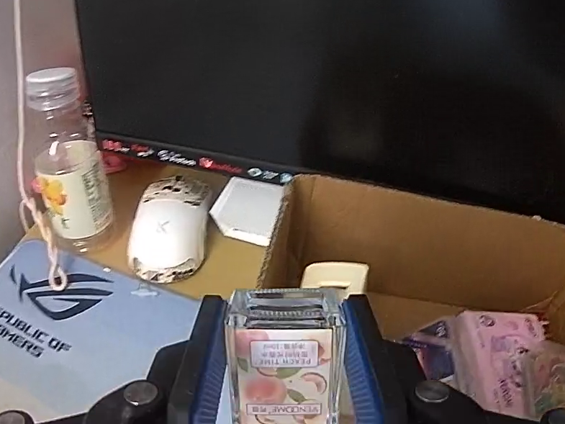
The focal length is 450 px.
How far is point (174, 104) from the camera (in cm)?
27.6
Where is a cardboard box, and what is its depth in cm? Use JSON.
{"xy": [437, 258], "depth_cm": 30.2}
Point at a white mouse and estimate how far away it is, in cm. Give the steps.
Position in the image: (169, 228)
Edges: (132, 225), (205, 232)
Span in the image = √((205 − 132)² + (232 − 225)²) = 73 px
Actual span ≈ 6.0 cm
Distance = focal length × actual span ÷ span in the image = 450 × 6.0 ÷ 73 = 37.0 cm
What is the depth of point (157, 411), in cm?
7.5
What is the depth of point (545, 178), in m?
0.255
